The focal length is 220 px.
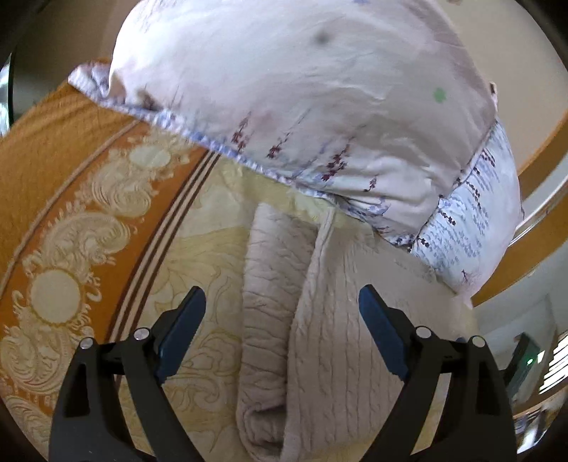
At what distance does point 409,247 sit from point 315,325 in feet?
0.918

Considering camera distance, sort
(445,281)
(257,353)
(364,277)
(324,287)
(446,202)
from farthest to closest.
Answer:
(445,281), (446,202), (364,277), (324,287), (257,353)

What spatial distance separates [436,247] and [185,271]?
0.381 metres

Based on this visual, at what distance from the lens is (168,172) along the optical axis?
171mm

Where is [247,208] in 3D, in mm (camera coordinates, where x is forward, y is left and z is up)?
(200, 33, 22)

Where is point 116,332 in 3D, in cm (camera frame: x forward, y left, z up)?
(8.9, 9.6, -5.8)

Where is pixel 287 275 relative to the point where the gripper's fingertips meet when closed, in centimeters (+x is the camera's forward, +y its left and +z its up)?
(2.7, -0.3, 0.3)

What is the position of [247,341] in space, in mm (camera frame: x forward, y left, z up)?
(117, 21, -65)

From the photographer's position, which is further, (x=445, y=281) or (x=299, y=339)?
(x=445, y=281)

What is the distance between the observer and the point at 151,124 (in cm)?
18.8

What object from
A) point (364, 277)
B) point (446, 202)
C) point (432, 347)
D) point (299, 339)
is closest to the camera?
point (432, 347)

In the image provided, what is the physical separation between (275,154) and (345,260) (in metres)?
0.131

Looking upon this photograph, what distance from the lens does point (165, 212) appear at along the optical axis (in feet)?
0.496

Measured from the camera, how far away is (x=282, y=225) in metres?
0.172

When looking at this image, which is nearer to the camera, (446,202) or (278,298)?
(278,298)

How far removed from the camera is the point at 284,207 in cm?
22.9

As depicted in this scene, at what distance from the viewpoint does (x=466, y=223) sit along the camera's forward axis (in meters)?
0.297

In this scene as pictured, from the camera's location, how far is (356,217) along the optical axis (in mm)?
288

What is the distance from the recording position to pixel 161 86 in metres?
0.148

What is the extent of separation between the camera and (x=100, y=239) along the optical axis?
11.0 centimetres

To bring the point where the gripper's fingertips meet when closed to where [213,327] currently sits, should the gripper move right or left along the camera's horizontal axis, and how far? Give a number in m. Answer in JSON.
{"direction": "left", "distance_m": 0.044}

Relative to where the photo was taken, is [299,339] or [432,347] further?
[299,339]

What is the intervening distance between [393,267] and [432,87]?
24.0 centimetres

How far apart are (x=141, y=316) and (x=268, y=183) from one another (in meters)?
0.182

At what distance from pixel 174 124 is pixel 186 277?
0.560 ft

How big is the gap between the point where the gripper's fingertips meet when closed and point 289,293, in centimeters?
2.2

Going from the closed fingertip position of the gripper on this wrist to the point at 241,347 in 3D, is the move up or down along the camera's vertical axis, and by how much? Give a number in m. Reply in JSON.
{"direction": "down", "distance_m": 0.041}
